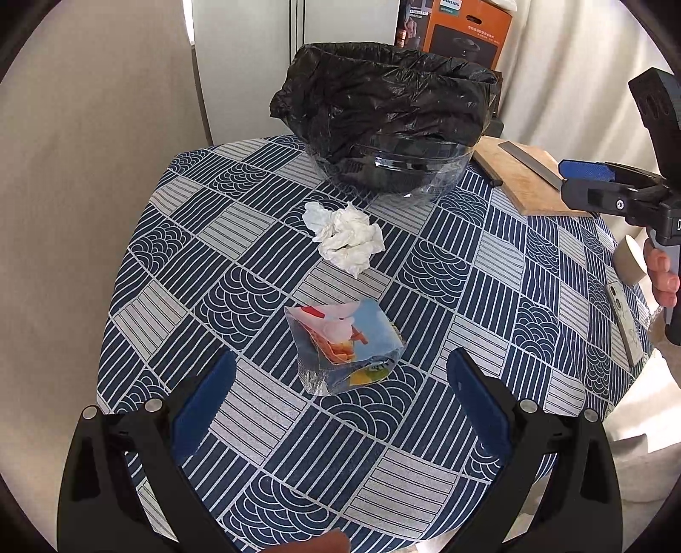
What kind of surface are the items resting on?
a table with a patterned cloth

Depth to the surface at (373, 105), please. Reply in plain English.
Depth: 7.5 inches.

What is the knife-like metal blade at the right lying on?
The metal blade is lying on a wooden board.

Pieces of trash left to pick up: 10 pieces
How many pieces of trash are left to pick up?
10 pieces

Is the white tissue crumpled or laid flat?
crumpled

